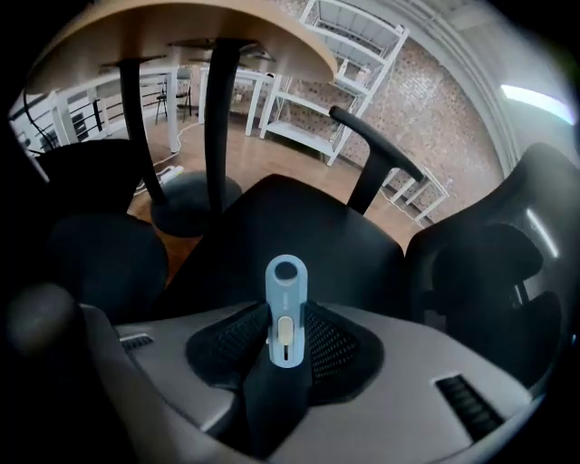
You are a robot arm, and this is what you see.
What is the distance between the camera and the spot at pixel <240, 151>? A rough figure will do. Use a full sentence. The distance from the camera to the spot at pixel <240, 151> is 1.16 m.
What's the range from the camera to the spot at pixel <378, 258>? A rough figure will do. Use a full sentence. The spot at pixel <378, 258> sits 0.27 m from the camera.
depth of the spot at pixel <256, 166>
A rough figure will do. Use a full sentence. As far as I can tell, the spot at pixel <256, 166> is 1.08 m from the camera.
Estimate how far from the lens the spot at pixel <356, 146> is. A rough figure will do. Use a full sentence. Measured from the camera, the spot at pixel <356, 146> is 1.78 m away.
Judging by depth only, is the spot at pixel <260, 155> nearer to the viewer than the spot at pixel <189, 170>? no
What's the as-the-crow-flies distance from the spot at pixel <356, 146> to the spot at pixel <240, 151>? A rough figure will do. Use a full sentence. Taking depth into account, the spot at pixel <356, 146> and the spot at pixel <240, 151> are 1.71 m apart.
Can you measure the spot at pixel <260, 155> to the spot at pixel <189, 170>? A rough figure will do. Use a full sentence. The real-world distance between the spot at pixel <260, 155> and the spot at pixel <189, 170> is approximately 0.66 m.
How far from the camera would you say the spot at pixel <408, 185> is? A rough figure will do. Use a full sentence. The camera is separated from the spot at pixel <408, 185> by 1.49 m.
